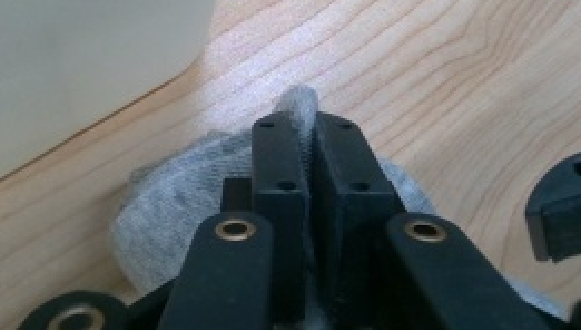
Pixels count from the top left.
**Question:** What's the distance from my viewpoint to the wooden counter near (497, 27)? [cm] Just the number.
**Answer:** 17.9

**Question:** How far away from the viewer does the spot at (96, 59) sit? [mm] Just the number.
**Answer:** 98

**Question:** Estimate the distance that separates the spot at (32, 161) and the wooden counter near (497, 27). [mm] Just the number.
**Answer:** 163

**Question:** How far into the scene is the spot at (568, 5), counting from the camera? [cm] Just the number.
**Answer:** 19.4

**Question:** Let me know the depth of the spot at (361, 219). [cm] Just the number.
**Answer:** 7.8

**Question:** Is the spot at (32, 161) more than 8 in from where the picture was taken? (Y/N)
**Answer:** N

